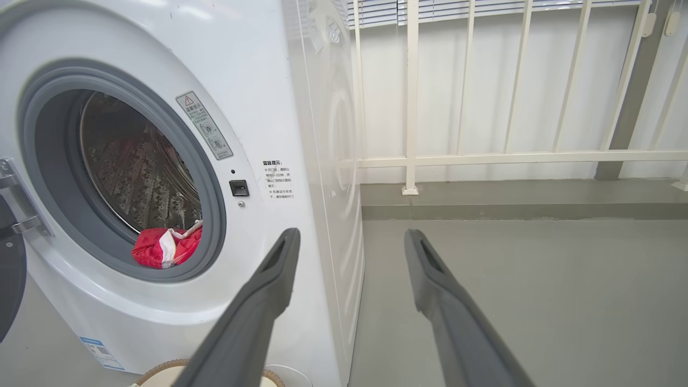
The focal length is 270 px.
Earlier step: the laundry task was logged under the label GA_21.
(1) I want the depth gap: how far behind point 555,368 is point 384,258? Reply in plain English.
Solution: The camera's distance to point 384,258 is greater than its distance to point 555,368 by 16.0 inches.
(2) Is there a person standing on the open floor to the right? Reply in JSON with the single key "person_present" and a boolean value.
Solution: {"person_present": false}
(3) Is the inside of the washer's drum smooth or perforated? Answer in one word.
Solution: Perforated
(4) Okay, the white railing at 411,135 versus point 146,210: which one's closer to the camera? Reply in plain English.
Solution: Comparing how far the white railing at 411,135 and point 146,210 are from the camera, the nearer is point 146,210.
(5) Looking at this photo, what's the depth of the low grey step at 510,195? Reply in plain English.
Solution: The estimated depth of the low grey step at 510,195 from the camera is 45.6 inches.
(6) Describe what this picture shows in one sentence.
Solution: Two dark gripper fingers reach forward beside an open white front-loading washing machine with red and white fabric inside, with a grey floor and a pale railing to the right.
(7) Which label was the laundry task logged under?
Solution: The laundry task was logged under the label GA_21.
